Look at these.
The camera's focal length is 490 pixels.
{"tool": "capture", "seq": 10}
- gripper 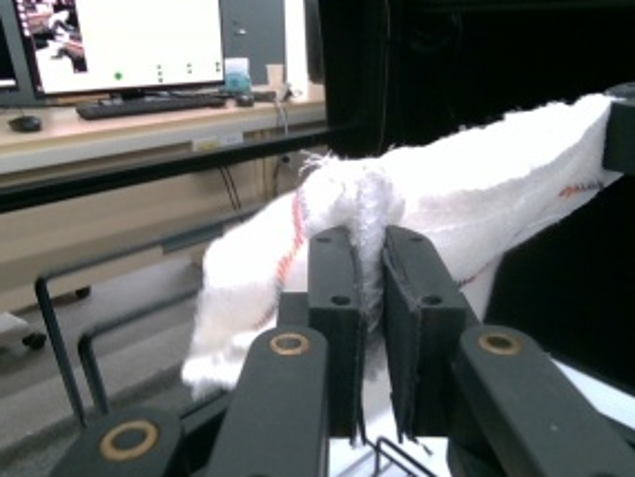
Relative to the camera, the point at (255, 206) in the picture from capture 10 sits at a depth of 5.3 ft.
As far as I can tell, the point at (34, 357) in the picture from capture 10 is 5.1 ft from the camera.
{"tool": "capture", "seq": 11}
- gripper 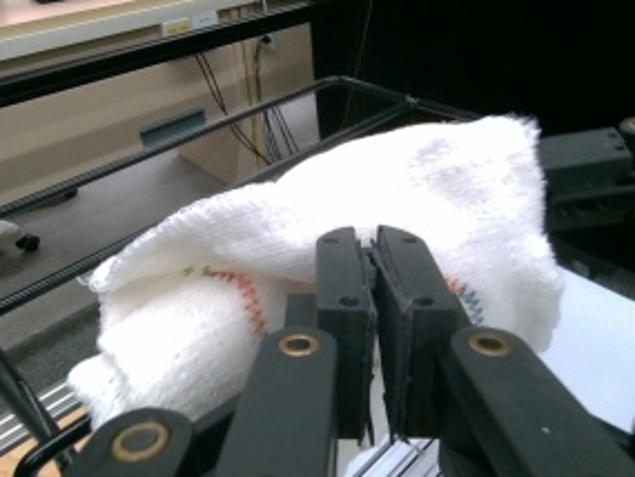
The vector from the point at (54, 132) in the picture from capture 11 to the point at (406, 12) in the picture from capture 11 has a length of 3.2 ft.
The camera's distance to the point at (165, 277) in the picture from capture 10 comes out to 6.7 ft.
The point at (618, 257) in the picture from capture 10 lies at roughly 3.7 ft from the camera.
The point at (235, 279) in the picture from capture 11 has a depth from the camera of 0.4 ft.
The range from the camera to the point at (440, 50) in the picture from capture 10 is 4.4 ft.
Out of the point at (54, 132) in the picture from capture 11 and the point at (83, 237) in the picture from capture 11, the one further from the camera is the point at (83, 237) in the picture from capture 11.
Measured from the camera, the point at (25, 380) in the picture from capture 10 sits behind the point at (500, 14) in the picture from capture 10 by 0.9 ft.
